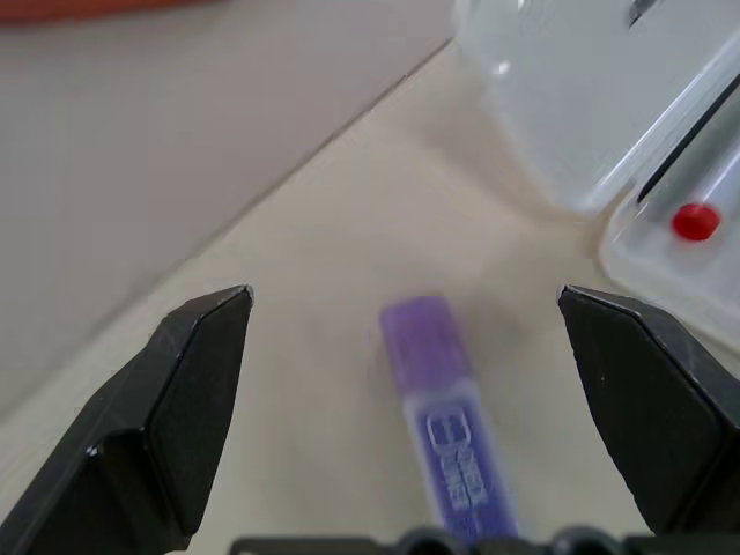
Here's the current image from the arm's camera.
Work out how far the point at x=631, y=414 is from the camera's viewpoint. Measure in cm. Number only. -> 7.6
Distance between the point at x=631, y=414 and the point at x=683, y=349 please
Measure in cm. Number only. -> 1.5
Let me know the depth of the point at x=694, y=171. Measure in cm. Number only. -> 17.5
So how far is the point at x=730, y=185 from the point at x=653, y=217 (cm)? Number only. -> 3.3
